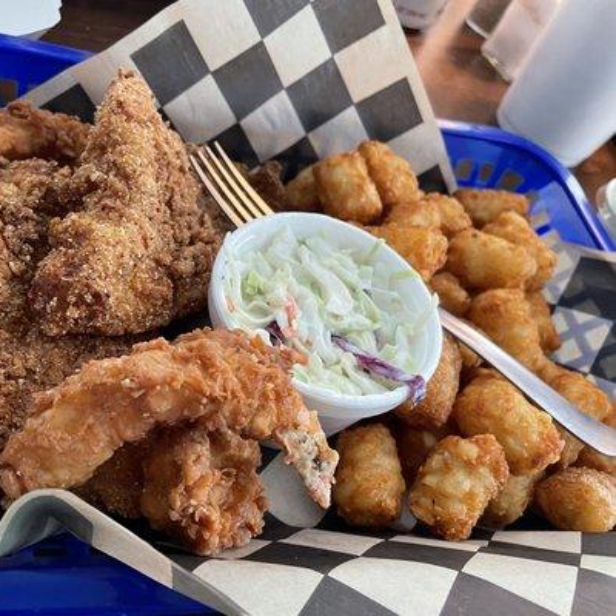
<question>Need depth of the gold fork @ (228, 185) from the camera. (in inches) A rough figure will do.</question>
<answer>Roughly 15 inches from the viewpoint.</answer>
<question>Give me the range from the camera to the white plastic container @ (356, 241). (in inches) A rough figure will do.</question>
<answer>Maybe 15 inches.</answer>
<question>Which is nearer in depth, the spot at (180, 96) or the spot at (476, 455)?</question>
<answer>It's the spot at (476, 455).</answer>
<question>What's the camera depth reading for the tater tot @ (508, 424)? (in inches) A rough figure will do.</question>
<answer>The depth is 14 inches.</answer>
